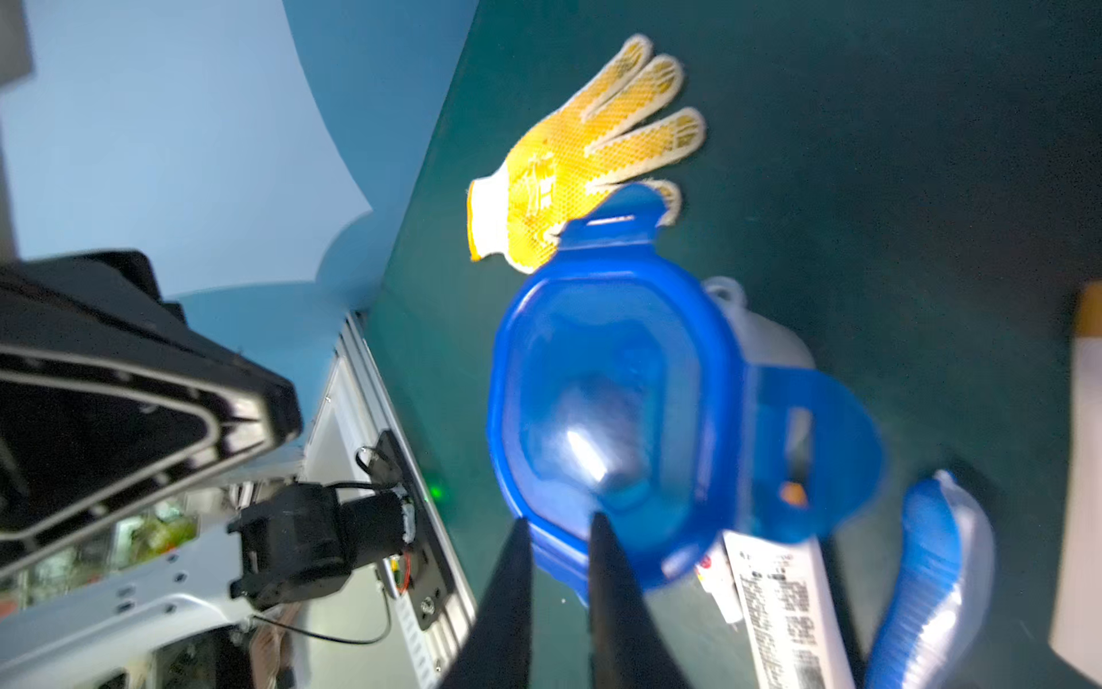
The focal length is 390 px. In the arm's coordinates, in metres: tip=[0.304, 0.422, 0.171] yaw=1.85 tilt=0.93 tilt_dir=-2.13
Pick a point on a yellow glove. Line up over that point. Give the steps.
Yellow glove: at (568, 163)
Spot straight below the gripper: (747, 463)
Gap right in the picture ≈ -0.116 m
Gap up in the picture ≈ 0.206 m
Picture right, in the arm's axes = (cos(yaw), sin(yaw)) = (cos(1.85), sin(1.85)) = (-0.276, 0.961)
Picture up, in the arm's axes = (-sin(yaw), cos(yaw)) = (-0.961, -0.276)
Move = gap right · picture right + gap up · picture up = -0.116 · (-0.276, 0.961) + 0.206 · (-0.961, -0.276) = (-0.166, -0.168) m
New position = tip + move = (0.304, 0.422) + (-0.166, -0.168) = (0.138, 0.254) m
Distance to move = √((-0.166)² + (-0.168)²) = 0.236 m
Already lined up (within 0.02 m)? 0.236 ≥ 0.02, so no
